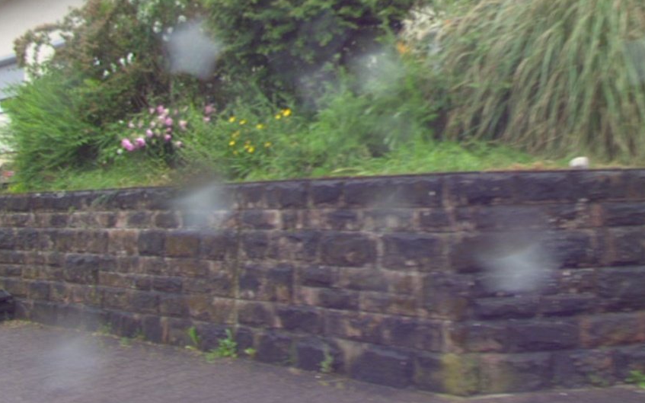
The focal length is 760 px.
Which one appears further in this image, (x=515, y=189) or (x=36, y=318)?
(x=36, y=318)

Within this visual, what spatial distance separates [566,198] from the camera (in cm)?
513

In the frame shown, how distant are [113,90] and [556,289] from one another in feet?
22.5

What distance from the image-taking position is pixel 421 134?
613 cm

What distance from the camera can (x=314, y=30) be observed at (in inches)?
300

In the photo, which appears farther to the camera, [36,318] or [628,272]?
[36,318]

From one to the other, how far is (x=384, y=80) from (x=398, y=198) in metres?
1.58

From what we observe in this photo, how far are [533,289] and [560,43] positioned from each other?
226 cm

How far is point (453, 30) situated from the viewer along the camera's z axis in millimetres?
6748

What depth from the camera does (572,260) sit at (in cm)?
503

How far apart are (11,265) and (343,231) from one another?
17.1 feet

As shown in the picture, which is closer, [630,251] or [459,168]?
[630,251]

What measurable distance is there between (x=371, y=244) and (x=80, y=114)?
5809 mm

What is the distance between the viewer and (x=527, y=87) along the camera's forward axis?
6188 mm

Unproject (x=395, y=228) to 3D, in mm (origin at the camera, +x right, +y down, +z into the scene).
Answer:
(524, 187, 5382)

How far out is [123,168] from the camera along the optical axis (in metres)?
9.52

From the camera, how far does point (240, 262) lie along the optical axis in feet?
21.1

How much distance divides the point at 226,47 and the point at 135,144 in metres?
1.53

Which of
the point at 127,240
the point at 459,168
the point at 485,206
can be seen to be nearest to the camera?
the point at 485,206

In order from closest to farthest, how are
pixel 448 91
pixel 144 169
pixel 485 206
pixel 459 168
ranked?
pixel 485 206, pixel 459 168, pixel 448 91, pixel 144 169

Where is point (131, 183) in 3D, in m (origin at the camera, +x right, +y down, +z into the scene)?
(-2.15, -0.21, 8.86)

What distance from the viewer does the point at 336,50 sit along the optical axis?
7.90m

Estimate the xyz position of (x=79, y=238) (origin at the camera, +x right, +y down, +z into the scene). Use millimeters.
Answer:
(-2537, 372, 8263)
